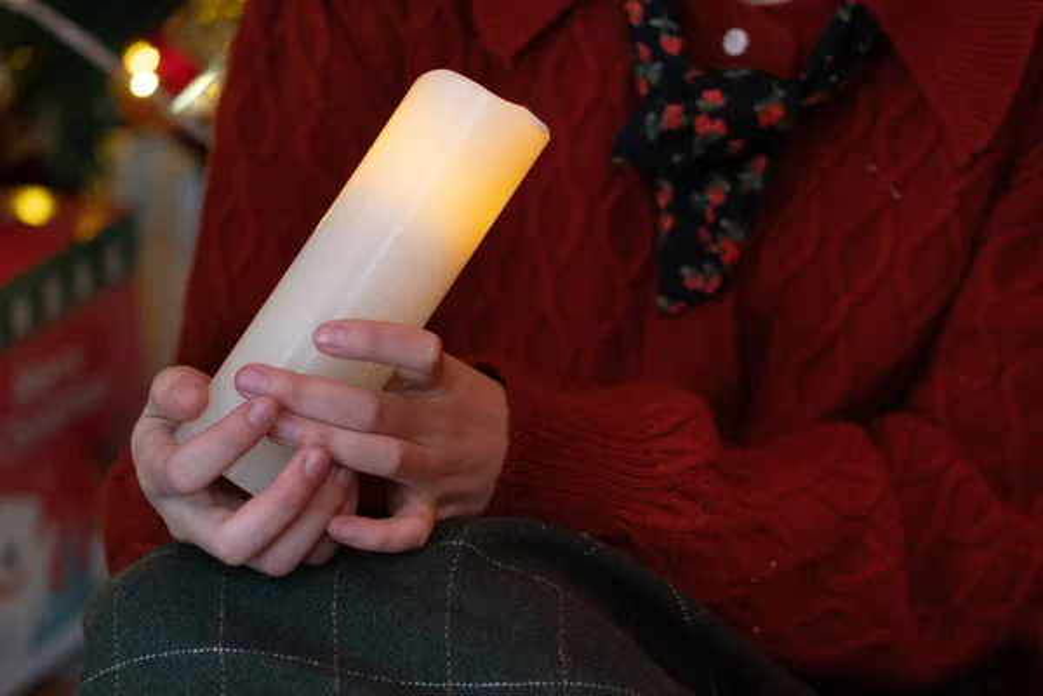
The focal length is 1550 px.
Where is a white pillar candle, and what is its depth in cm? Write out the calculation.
Pixel: (386, 240)
Endpoints: (226, 474), (501, 101)
Size in the image = √((501 - 226)² + (474 - 101)²) = 463 px
Physical size ≈ 16.5 cm
Distance from the camera = focal length · physical size / size in the image = 1550 · 16.5 / 463 = 55.2 cm
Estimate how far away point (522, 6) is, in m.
0.696
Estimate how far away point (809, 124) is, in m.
0.723
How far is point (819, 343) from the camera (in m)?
0.719
